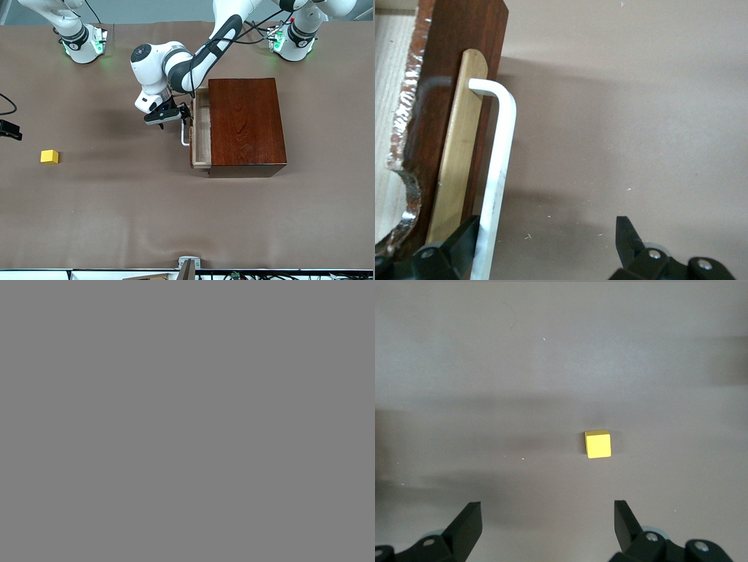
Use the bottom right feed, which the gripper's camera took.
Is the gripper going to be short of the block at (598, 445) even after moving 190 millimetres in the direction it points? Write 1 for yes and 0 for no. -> 1
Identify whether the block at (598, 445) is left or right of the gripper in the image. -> right
